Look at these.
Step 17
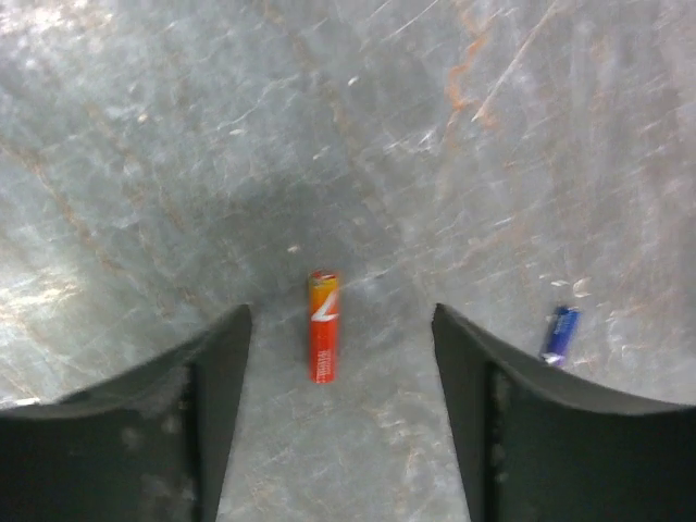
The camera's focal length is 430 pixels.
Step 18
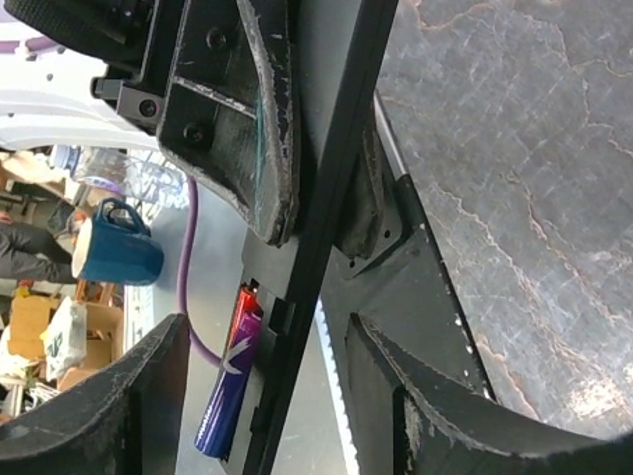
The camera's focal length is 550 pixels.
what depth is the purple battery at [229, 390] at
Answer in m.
Around 0.142 metres
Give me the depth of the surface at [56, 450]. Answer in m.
Around 0.059 metres
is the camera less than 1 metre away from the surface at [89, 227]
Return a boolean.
True
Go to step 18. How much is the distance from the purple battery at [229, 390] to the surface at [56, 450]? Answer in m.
Around 0.085 metres
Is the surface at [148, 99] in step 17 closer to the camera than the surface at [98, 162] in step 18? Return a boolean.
True
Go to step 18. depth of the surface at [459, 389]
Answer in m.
Around 0.095 metres
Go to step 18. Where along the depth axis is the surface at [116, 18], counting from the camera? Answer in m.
Around 0.234 metres
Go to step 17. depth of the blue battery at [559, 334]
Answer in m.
Around 0.222 metres
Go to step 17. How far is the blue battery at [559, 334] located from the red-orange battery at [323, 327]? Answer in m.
Around 0.137 metres
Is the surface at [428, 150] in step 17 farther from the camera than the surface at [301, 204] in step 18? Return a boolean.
True
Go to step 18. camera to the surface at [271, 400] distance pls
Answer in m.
Around 0.136 metres
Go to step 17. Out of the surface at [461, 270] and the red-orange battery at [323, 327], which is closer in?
The red-orange battery at [323, 327]
